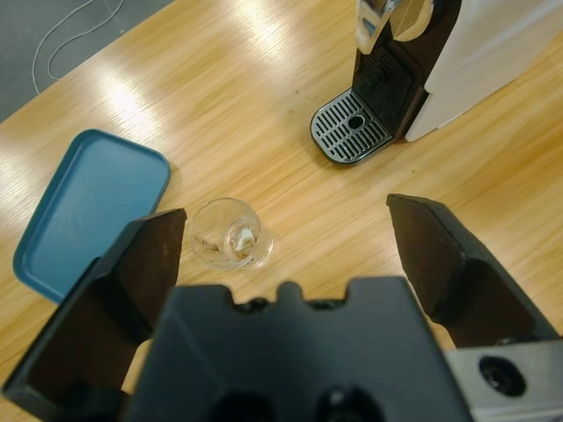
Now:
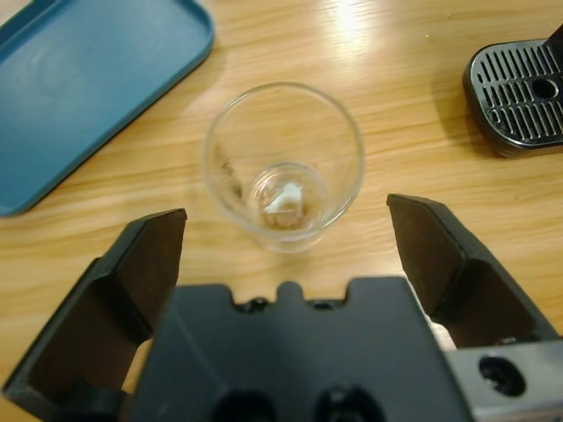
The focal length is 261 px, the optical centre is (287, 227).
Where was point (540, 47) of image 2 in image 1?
[347, 96]
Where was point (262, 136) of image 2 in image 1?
[218, 210]
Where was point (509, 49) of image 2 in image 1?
[329, 107]
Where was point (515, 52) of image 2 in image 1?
[333, 107]
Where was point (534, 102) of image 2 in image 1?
[352, 133]
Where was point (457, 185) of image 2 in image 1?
[333, 192]
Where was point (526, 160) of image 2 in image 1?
[367, 161]
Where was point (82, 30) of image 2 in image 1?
[89, 188]
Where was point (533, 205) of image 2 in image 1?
[379, 186]
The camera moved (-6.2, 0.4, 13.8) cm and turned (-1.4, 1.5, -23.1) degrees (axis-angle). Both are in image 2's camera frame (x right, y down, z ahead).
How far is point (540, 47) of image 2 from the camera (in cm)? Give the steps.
Same point in image 1: (347, 96)
Lens distortion: too large to triangulate
Depth ≈ 18.3 cm
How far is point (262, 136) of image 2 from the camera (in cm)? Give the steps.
Same point in image 1: (218, 210)
Lens distortion: small
Without the rotation = (218, 210) rotated by (1.4, -1.5, 23.1) degrees = (224, 176)
Parallax in y = 176 - 136 = 40 px
Pixels from centre = 176 - 227 = -51 px
Depth = (focal length × move down - pixels from centre × move ahead) / parallax = (261 × 0.4 - (-51) × 13.8) / 40 = (104.4 - (-703.8)) / 40 = 808.2 / 40 = 20.2 cm
